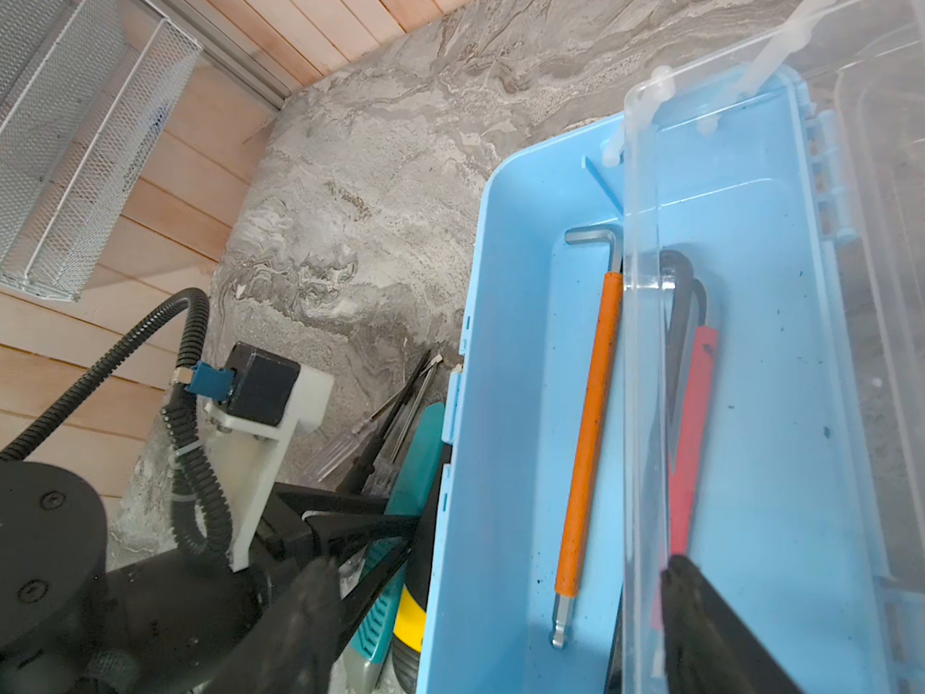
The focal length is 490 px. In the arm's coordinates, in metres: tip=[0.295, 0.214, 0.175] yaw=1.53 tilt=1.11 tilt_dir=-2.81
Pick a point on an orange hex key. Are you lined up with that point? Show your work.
Orange hex key: at (589, 422)
Going straight down, the gripper lands at: (620, 592)
Error right in the image ≈ -0.042 m
Error up in the image ≈ 0.074 m
Image right, in the arm's axes = (cos(yaw), sin(yaw)) = (cos(1.53), sin(1.53)) = (0.041, 0.999)
Image up, in the arm's axes = (-sin(yaw), cos(yaw)) = (-0.999, 0.041)
Move = error right * image right + error up * image up = -0.042 * (0.041, 0.999) + 0.074 * (-0.999, 0.041) = (-0.076, -0.039) m
Goal = tip + move = (0.295, 0.214) + (-0.076, -0.039) = (0.219, 0.175) m
Distance to move = sqrt((-0.076)^2 + (-0.039)^2) = 0.085 m
Lined up (within 0.02 m)? 0.085 >= 0.02, so no
